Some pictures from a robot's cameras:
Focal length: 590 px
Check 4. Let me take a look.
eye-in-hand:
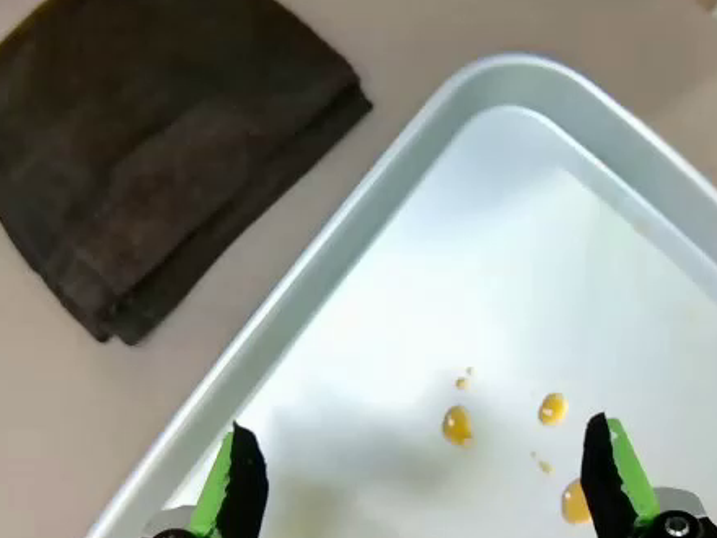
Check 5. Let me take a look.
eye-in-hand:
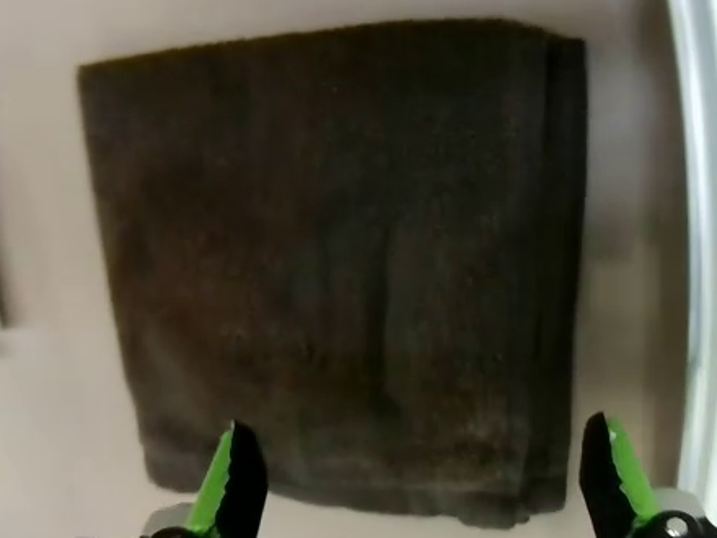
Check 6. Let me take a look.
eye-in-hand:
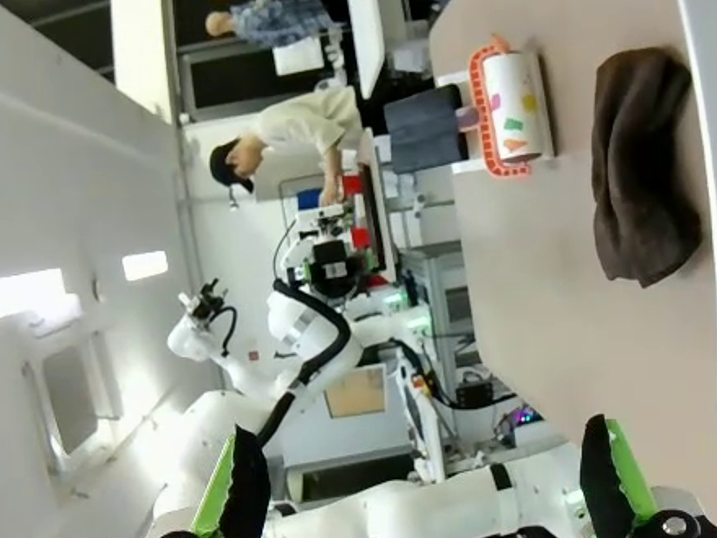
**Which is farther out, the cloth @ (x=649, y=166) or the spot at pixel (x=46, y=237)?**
the spot at pixel (x=46, y=237)

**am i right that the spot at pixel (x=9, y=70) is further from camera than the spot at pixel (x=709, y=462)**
yep

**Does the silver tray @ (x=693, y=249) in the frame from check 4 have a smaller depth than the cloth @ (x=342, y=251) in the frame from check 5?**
nope

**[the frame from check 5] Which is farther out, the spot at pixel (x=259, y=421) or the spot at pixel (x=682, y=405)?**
the spot at pixel (x=259, y=421)

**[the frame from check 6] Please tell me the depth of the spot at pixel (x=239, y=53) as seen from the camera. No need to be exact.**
~5.04 metres

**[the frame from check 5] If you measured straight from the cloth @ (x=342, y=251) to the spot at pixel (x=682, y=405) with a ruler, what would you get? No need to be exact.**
~0.12 metres

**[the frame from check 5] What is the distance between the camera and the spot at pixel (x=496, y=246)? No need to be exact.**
~0.16 metres

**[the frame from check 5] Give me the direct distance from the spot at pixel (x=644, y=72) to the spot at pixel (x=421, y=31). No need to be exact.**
~0.06 metres

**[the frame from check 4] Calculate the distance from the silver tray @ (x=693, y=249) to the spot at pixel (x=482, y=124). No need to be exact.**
~0.13 metres

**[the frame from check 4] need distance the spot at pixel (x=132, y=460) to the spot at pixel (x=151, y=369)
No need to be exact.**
~0.04 metres

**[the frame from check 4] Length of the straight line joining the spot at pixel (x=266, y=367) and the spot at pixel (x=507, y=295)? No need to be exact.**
~0.11 metres

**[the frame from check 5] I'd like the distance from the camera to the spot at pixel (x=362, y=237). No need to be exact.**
~0.17 metres

